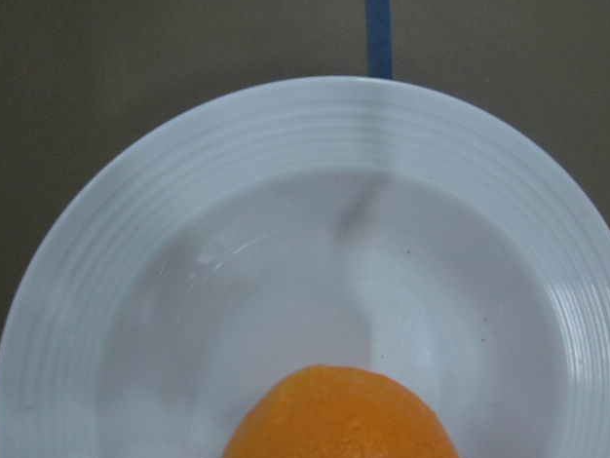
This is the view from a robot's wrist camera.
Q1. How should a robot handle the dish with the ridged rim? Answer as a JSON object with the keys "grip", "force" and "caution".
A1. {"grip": "pinch the rim", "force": "gentle but firm", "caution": "keep it level so nothing rolls off"}

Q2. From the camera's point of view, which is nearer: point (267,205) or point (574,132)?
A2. point (267,205)

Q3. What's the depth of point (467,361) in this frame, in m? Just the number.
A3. 0.179

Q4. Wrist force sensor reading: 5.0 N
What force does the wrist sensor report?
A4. 5.0 N

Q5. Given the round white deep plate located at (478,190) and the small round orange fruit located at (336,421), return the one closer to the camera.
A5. small round orange fruit

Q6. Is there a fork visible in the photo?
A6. No, there is no fork in view.

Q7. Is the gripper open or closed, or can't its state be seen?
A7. Can't tell; no gripper visible

